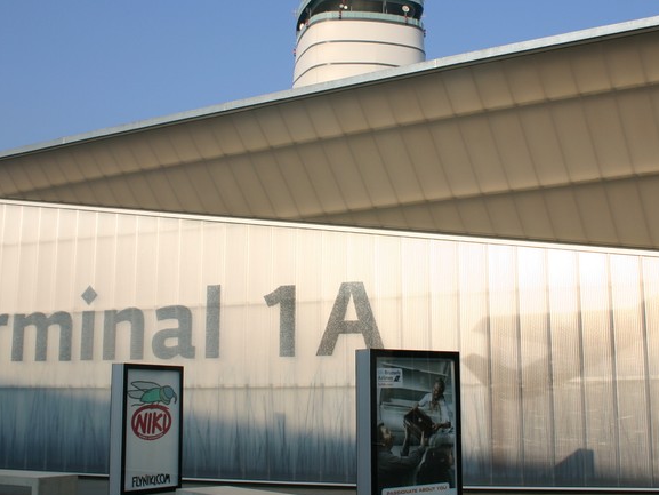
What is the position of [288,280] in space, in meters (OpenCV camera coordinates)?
(-0.90, 0.72, 20.46)

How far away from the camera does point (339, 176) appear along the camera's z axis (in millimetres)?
19692

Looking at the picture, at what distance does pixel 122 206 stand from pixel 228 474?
6.90m

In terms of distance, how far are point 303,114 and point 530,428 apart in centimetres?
773

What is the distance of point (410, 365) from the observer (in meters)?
11.2

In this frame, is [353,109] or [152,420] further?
[353,109]

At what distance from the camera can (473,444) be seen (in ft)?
59.4

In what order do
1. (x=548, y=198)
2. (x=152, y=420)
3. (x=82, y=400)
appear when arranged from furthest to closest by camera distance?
(x=82, y=400) → (x=548, y=198) → (x=152, y=420)

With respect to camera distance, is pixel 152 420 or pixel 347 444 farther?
pixel 347 444

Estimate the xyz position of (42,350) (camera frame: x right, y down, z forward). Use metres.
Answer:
(-6.96, 2.50, 22.84)

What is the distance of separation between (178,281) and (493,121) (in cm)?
835

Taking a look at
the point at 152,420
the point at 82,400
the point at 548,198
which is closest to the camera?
the point at 152,420

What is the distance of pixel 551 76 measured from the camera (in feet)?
54.5

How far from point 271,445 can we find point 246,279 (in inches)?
145

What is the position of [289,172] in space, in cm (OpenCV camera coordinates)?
(-86, -162, 2014)

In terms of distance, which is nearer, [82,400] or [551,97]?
[551,97]

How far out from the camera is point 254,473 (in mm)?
20257

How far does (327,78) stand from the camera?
203 ft

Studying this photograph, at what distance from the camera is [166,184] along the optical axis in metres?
21.7

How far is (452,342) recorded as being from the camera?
18.6 m

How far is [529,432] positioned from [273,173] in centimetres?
764

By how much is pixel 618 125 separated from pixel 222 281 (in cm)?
934

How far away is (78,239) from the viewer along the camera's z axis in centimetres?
2296
